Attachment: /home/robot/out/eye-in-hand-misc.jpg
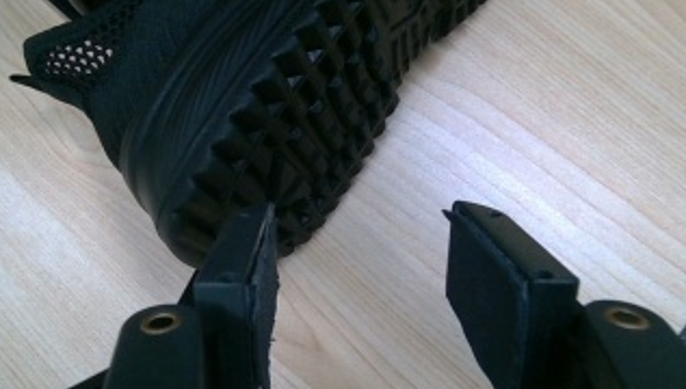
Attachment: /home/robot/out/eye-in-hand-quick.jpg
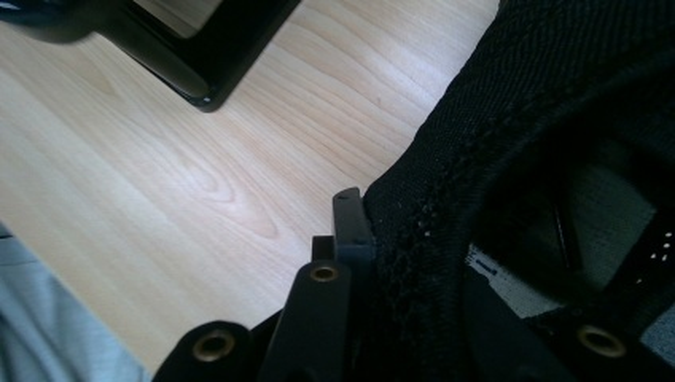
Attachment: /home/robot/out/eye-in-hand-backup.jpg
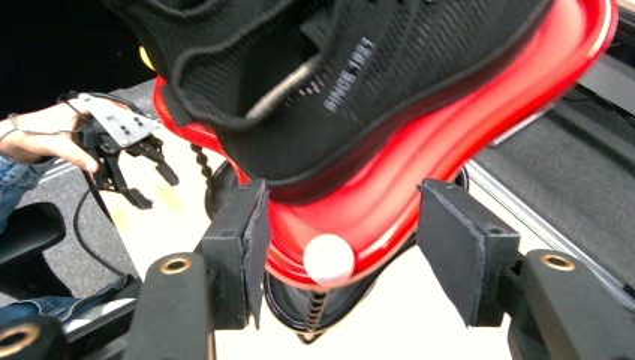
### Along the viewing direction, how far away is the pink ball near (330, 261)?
Roughly 19.6cm.

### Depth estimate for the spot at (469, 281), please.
Roughly 7.6cm.

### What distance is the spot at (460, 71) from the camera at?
Roughly 19.9cm.

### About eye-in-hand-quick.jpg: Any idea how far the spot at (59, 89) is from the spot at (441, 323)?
Roughly 30.1cm.

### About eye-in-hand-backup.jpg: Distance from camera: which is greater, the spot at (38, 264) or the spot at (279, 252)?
The spot at (38, 264).

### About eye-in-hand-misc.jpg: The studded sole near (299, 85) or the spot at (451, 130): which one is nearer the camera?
The studded sole near (299, 85).

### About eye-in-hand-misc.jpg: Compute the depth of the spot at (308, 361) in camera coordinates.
Roughly 18.1cm.

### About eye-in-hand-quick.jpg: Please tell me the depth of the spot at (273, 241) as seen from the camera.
Roughly 20.9cm.

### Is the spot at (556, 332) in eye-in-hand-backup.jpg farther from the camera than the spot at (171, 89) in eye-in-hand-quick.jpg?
No.

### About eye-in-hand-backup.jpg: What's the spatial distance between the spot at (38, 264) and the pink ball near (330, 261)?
Roughly 62.5cm.

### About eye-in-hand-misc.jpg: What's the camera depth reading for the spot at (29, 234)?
Roughly 19.1cm.

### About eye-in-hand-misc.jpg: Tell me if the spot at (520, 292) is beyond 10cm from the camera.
No.

